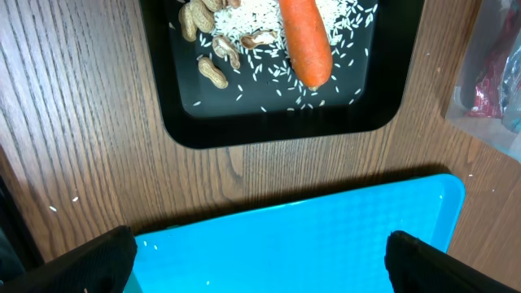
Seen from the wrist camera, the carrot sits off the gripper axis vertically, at 6 centimetres up.
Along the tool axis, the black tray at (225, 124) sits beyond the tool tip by 14 centimetres.
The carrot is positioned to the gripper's right.
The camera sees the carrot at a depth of 19 centimetres.
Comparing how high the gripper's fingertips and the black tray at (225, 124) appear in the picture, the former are lower.
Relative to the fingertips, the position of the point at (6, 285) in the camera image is lower.
